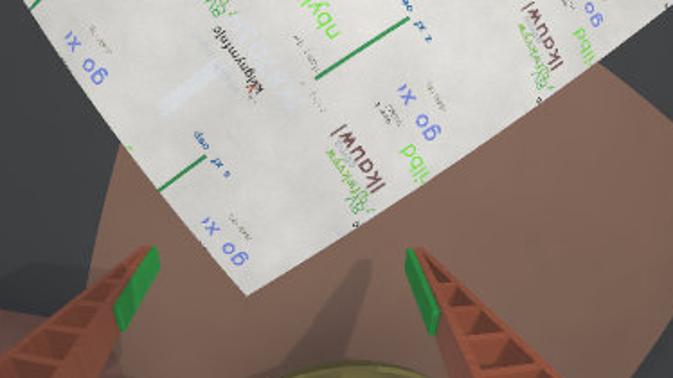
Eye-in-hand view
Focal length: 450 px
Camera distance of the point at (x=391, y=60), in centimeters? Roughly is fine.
17 cm.

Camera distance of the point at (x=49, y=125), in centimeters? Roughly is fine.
16 cm.

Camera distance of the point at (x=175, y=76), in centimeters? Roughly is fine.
16 cm.

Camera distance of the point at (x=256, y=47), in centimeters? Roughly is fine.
16 cm.

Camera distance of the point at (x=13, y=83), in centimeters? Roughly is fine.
16 cm.

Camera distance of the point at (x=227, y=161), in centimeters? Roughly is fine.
18 cm.

